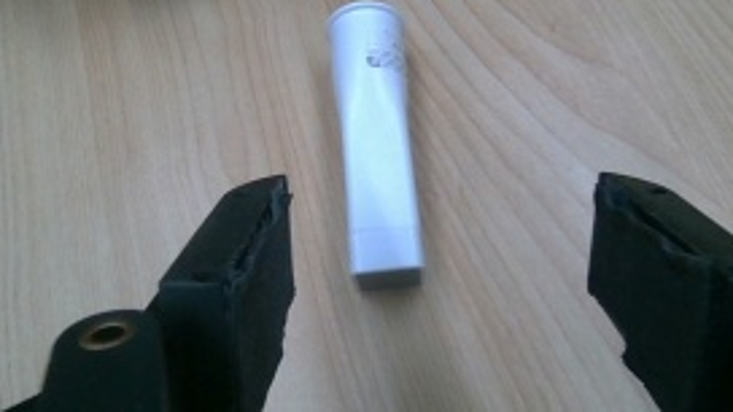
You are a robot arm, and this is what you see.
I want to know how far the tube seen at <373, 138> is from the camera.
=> 17 centimetres
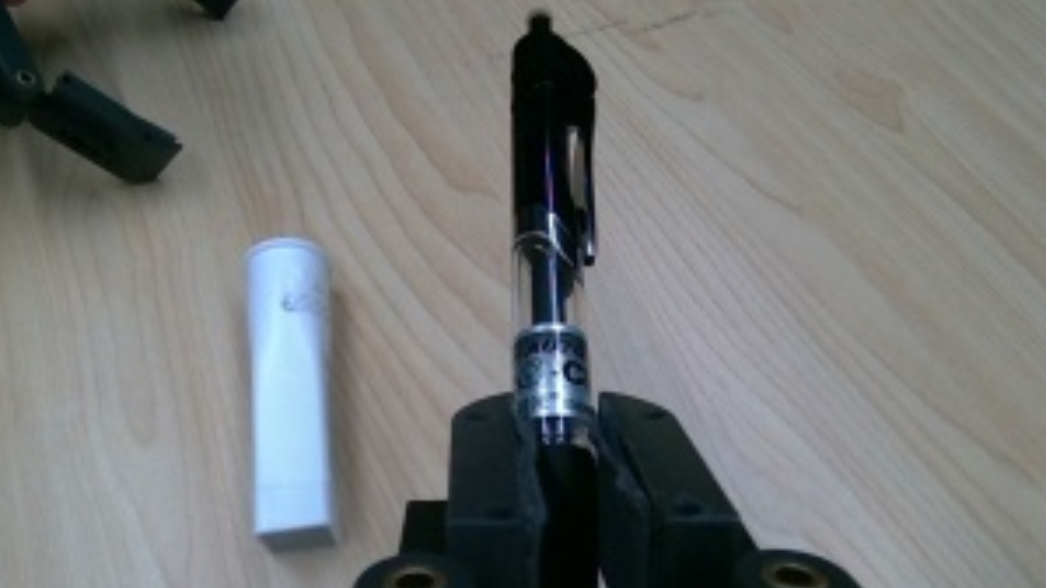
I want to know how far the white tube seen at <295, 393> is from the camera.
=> 20 centimetres
